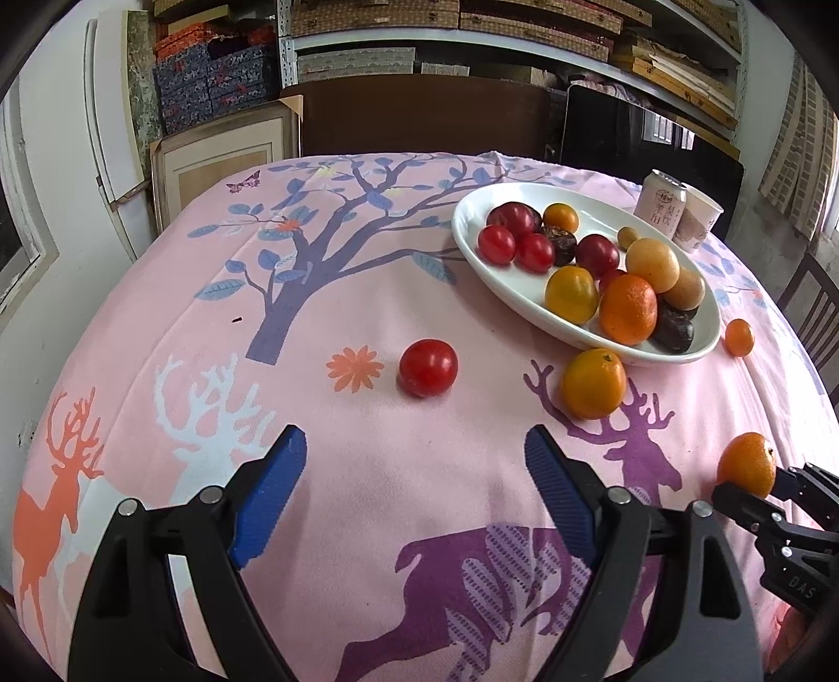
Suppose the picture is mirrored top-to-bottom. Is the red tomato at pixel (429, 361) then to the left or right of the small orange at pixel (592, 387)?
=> left
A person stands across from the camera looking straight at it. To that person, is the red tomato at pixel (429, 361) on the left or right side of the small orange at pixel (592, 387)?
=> right
